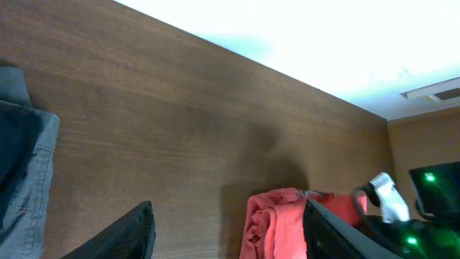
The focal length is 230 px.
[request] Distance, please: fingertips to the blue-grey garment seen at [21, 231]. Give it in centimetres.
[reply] 25.0 centimeters.
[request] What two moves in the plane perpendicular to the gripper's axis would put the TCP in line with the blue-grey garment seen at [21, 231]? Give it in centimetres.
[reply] Left: 20.3 centimeters, down: 11.6 centimeters.
